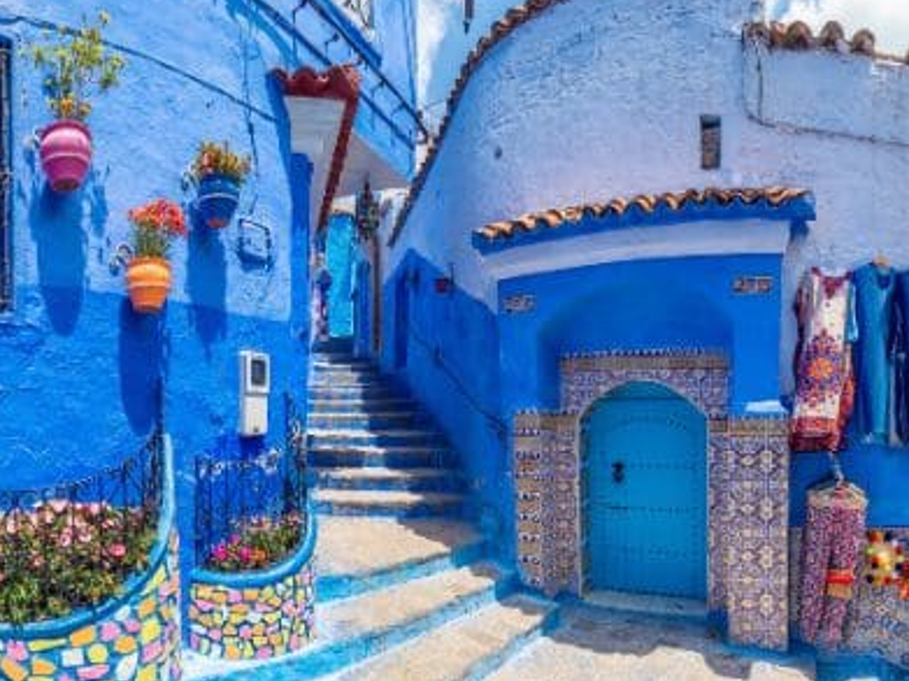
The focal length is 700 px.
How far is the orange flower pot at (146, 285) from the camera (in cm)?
470.7
